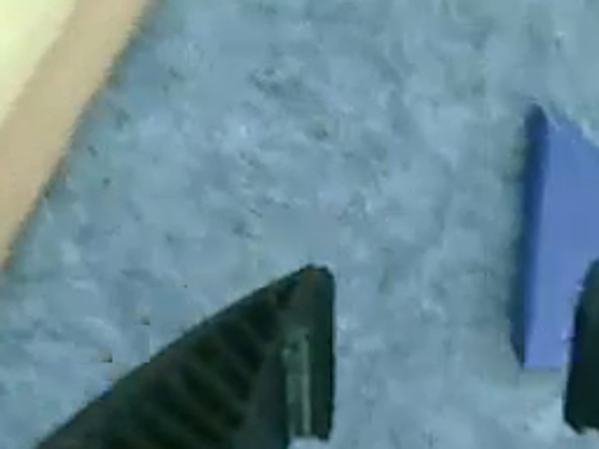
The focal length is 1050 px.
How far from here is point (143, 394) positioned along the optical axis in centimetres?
10.5

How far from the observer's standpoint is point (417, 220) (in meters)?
0.18

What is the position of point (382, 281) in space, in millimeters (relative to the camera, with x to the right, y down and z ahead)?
(15, 10, 188)

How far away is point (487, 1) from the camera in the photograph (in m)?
0.17

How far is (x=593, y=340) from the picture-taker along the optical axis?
0.370ft

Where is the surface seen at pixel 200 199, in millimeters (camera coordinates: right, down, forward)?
(-17, -4, 186)

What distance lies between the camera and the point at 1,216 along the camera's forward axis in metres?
0.18

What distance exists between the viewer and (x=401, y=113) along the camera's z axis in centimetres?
17.7

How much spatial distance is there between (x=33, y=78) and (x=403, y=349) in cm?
7.9

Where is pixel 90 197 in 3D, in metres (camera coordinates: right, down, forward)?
(-0.036, -0.005, 0.188)

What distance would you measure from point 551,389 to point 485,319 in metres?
0.02

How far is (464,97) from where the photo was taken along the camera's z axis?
6.88 inches

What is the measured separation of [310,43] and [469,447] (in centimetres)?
8.1

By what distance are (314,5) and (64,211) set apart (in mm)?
57

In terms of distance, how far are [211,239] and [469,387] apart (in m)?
0.05

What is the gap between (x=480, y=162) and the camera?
0.18 m

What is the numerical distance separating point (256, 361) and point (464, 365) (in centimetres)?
8.9

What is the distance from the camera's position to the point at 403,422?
198 millimetres
